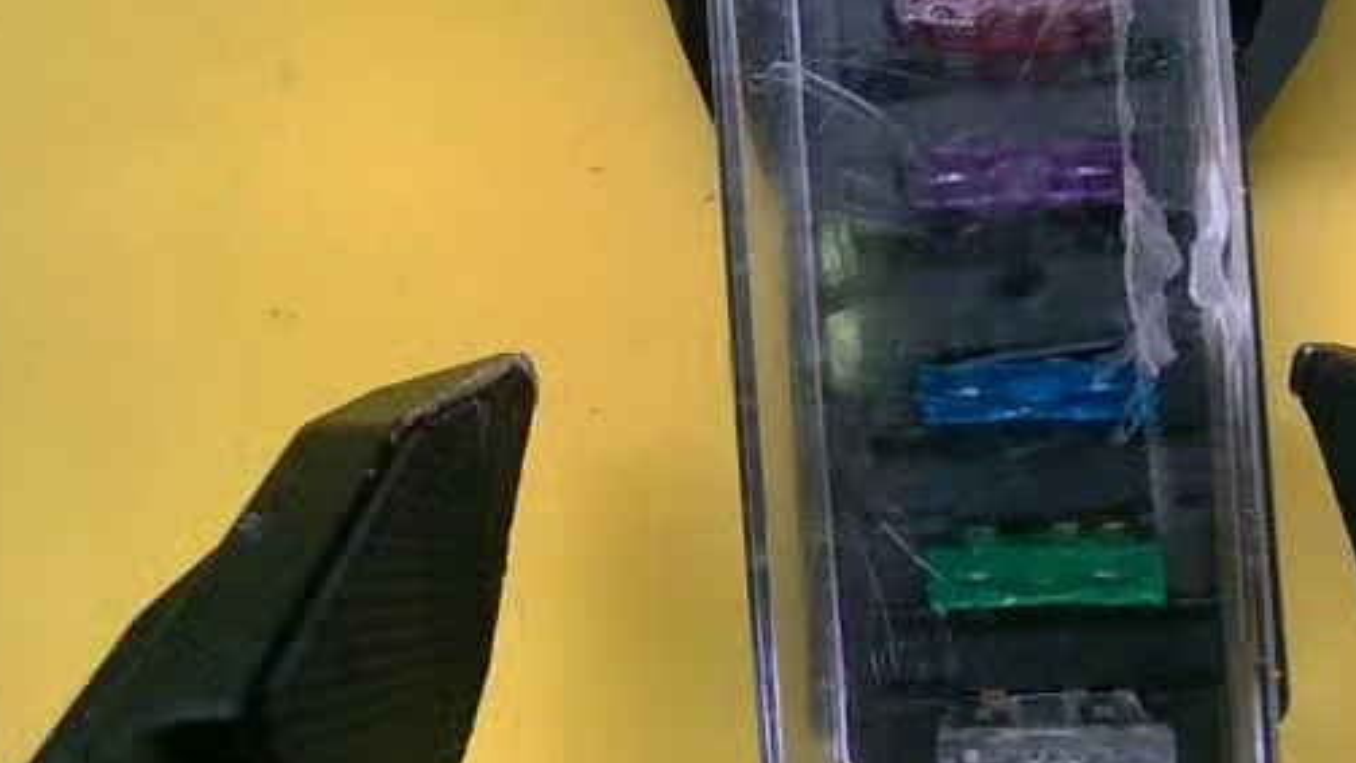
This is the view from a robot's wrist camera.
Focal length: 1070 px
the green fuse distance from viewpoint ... 4 in.
